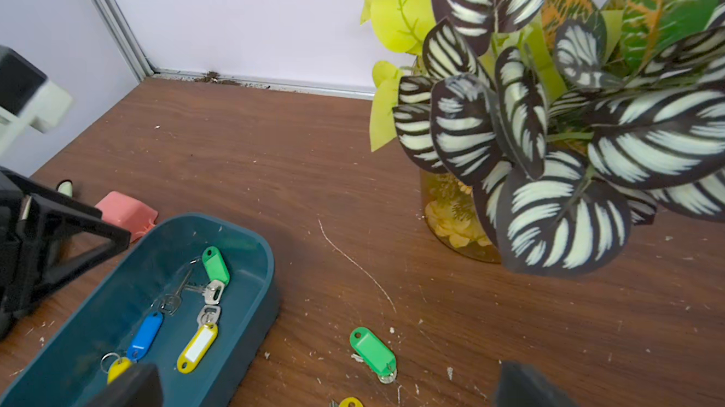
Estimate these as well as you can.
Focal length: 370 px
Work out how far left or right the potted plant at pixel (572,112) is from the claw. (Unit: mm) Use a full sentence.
The left-right offset of the potted plant at pixel (572,112) with respect to the end effector is 123 mm right.
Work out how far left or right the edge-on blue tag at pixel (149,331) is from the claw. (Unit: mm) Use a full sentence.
The left-right offset of the edge-on blue tag at pixel (149,331) with respect to the end effector is 179 mm left.
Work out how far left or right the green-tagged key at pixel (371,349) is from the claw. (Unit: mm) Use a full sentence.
The left-right offset of the green-tagged key at pixel (371,349) with respect to the end effector is 50 mm right.
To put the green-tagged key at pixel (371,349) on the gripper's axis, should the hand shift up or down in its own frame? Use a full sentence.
In the gripper's frame, pointing straight at the green-tagged key at pixel (371,349) requires the gripper to move down.
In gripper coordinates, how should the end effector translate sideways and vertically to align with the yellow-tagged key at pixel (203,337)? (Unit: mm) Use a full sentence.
To center the yellow-tagged key at pixel (203,337) on the tool axis, the gripper moves 116 mm left and 217 mm down.
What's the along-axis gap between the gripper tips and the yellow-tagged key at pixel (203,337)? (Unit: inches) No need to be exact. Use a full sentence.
The approach-axis offset between the TCP and the yellow-tagged key at pixel (203,337) is 8 in.
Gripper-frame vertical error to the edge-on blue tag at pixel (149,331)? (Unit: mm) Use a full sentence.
The TCP, moving up or down in gripper coordinates to center on the edge-on blue tag at pixel (149,331), needs to go 223 mm down.
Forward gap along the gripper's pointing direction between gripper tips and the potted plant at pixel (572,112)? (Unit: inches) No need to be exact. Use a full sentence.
The potted plant at pixel (572,112) lies ahead of the gripper tips, along the gripper axis, by 4 in.
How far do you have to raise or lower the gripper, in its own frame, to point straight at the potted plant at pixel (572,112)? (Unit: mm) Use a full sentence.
The gripper's vertical error to the potted plant at pixel (572,112), expressed in its own frame, is 35 mm up.
